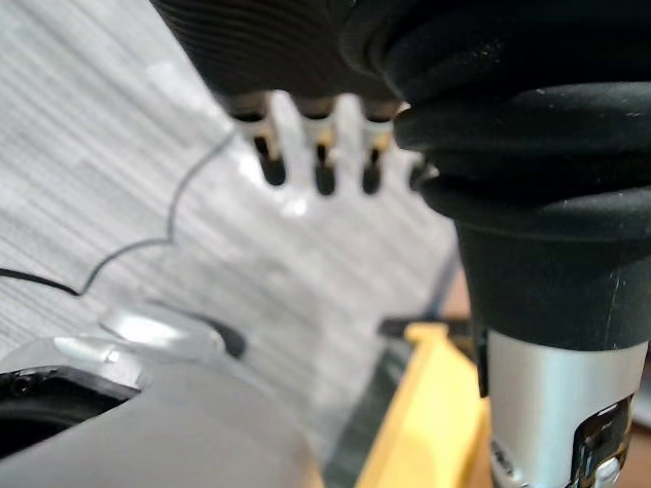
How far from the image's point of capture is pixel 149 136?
56.3 cm

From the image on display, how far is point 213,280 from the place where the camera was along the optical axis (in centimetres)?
56.8

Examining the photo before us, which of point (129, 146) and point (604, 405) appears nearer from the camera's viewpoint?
point (604, 405)

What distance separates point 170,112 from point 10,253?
333 millimetres

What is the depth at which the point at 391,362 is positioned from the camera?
723 mm

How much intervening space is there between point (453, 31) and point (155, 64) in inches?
27.61

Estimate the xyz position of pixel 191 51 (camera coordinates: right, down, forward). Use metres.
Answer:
(-0.037, -0.053, 0.088)

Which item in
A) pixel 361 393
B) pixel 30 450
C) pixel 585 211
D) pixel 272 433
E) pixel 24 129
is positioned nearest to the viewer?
pixel 585 211

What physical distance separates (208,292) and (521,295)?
0.56m

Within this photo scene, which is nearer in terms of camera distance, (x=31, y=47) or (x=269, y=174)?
(x=269, y=174)

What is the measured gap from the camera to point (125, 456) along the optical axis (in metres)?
0.11

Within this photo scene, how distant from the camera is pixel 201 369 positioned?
17.7 cm

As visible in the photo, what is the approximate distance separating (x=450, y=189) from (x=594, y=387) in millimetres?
49

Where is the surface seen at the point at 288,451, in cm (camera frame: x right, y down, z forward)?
(-1.9, 10.6, 15.4)

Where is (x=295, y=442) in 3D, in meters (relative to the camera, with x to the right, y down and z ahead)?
(-0.016, 0.109, 0.166)

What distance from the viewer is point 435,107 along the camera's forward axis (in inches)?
2.33

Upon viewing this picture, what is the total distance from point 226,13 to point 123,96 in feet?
2.01

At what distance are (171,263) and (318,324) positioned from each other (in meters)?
0.31

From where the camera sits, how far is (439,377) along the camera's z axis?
1.674 feet

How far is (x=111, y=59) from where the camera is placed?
55.6 cm

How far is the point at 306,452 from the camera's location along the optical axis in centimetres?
16.9

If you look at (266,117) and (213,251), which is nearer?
(266,117)

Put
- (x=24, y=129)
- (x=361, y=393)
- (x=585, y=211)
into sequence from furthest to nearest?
(x=361, y=393) → (x=24, y=129) → (x=585, y=211)
